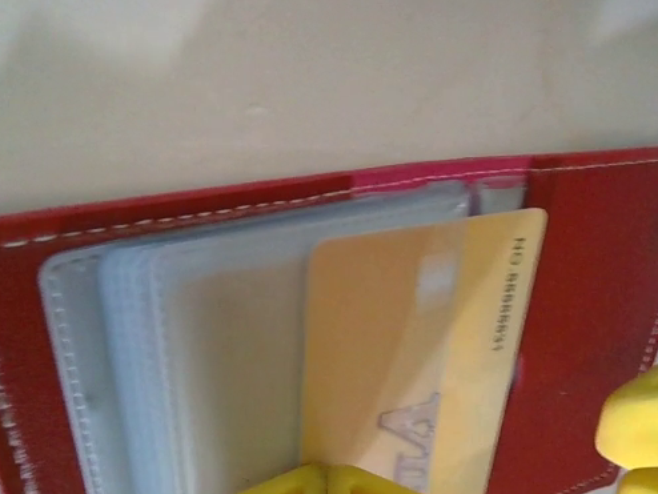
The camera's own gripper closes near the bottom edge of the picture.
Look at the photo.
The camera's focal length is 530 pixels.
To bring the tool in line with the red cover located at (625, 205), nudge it right.
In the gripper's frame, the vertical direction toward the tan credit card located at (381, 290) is up.
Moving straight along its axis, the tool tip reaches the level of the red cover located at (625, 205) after 5.5cm.
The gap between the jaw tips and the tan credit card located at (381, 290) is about 3.8cm.
